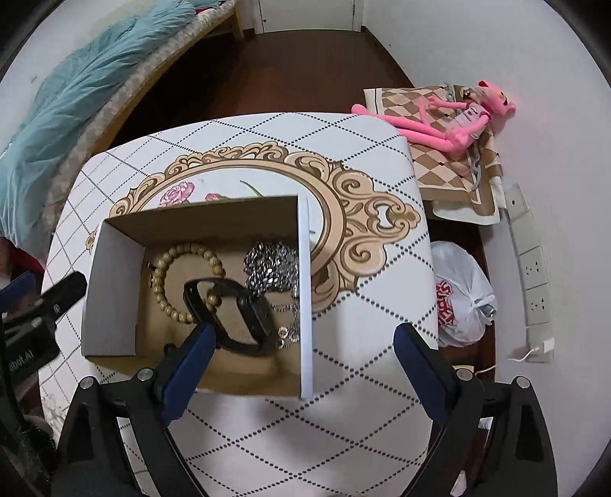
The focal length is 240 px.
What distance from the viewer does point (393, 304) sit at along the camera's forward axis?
18.9 cm

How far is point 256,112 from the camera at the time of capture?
90.9cm

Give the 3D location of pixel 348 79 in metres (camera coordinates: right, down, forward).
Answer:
(0.238, -0.979, 0.991)

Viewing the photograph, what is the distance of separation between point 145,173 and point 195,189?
0.10 meters

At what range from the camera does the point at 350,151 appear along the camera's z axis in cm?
24.2

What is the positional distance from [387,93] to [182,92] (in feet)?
3.97

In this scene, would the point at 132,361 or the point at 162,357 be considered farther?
the point at 162,357

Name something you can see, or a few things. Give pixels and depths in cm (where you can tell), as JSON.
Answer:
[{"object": "teal quilt", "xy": [76, 96]}, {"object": "patterned table", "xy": [363, 344], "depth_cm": 18.0}, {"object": "open cardboard box", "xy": [115, 275], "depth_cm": 16.3}, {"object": "checkered cloth", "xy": [448, 170], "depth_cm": 49.4}, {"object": "white plastic bag", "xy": [462, 294], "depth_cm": 44.9}, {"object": "pink plush toy", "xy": [458, 115], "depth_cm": 44.8}]

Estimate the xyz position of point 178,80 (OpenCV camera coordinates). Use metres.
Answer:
(-0.872, -1.242, 1.099)

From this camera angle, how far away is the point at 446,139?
51.7cm

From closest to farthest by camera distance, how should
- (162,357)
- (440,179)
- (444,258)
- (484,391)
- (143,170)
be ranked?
(484,391) → (162,357) → (143,170) → (440,179) → (444,258)

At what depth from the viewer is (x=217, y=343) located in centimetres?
17.4

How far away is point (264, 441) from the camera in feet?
0.51

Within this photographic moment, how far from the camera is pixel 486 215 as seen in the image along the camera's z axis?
0.47 metres

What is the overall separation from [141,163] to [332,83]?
1131 mm

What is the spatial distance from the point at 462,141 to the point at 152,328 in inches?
25.11

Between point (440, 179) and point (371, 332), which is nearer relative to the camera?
point (371, 332)

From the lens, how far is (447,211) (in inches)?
19.33
